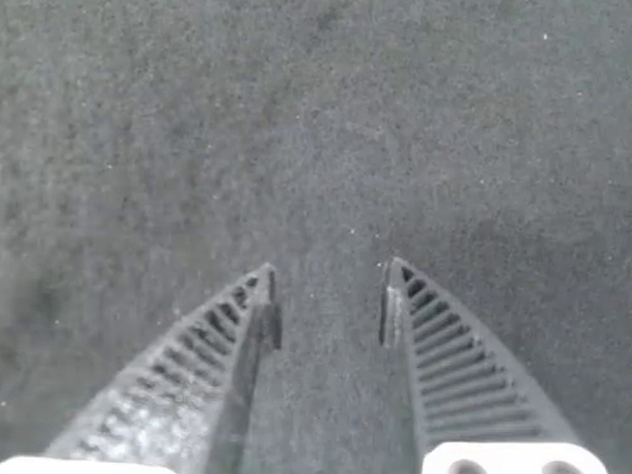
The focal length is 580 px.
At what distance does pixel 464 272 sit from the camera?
157mm

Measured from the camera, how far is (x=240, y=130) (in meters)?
0.174

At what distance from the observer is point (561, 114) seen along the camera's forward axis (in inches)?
6.33

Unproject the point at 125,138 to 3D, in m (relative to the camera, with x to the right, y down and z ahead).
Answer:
(-0.059, -0.030, 0.179)

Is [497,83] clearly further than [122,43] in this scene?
No

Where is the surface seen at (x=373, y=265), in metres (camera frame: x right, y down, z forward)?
(0.016, 0.008, 0.161)

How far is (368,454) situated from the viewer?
0.152 meters

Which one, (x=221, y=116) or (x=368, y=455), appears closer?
(x=368, y=455)

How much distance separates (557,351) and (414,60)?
9.1 cm

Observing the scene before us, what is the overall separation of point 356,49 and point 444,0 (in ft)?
0.100

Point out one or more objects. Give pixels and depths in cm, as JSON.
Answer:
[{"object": "black table", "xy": [316, 65], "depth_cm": 17.4}]

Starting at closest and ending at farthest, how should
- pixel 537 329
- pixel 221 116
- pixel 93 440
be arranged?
pixel 93 440 < pixel 537 329 < pixel 221 116

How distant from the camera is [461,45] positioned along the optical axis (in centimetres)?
16.9

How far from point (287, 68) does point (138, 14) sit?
0.054 metres

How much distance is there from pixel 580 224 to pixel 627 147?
0.085 ft

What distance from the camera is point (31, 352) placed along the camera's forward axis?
0.561ft

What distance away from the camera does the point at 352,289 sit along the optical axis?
16.0 centimetres

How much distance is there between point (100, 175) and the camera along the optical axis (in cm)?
17.8
